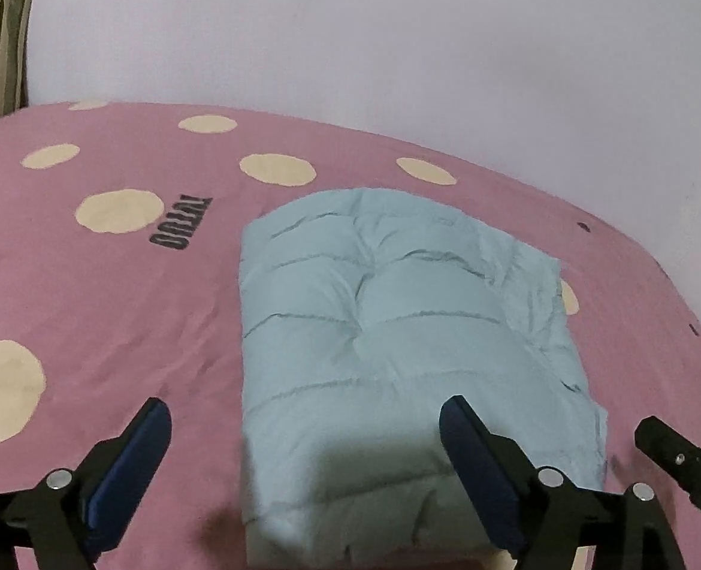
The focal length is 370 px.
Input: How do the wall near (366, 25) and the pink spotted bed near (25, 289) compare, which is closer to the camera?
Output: That would be the pink spotted bed.
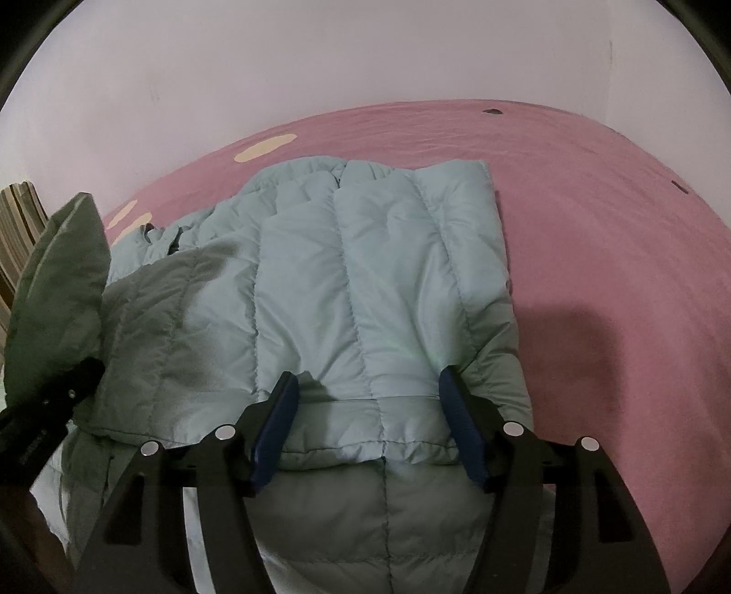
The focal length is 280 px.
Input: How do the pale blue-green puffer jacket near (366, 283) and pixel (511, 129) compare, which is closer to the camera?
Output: That would be the pale blue-green puffer jacket near (366, 283).
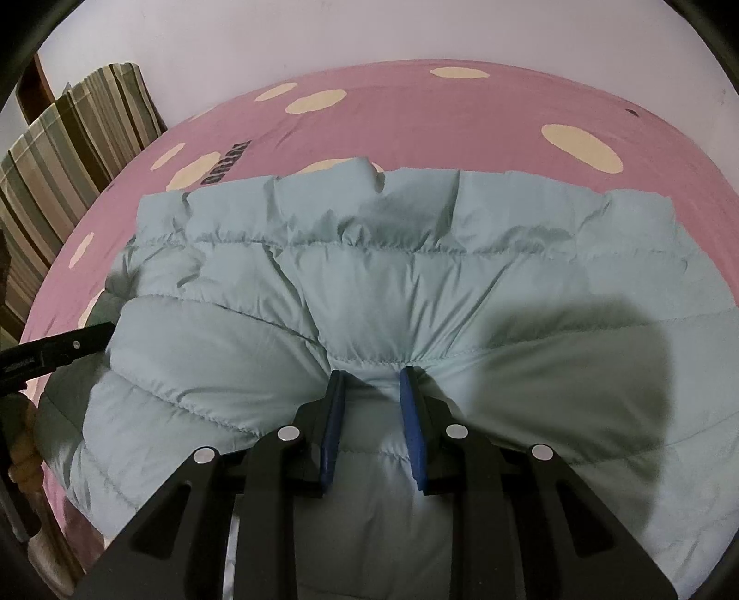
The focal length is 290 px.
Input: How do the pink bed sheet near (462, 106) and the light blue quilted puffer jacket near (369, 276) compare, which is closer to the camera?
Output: That would be the light blue quilted puffer jacket.
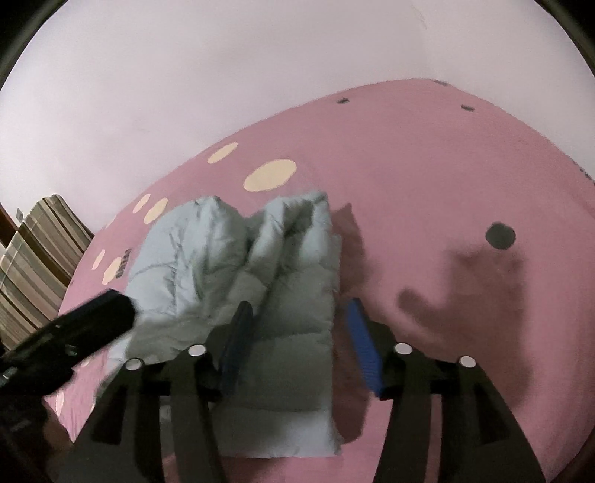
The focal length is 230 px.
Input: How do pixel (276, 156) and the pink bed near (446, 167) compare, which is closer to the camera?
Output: That would be the pink bed near (446, 167).
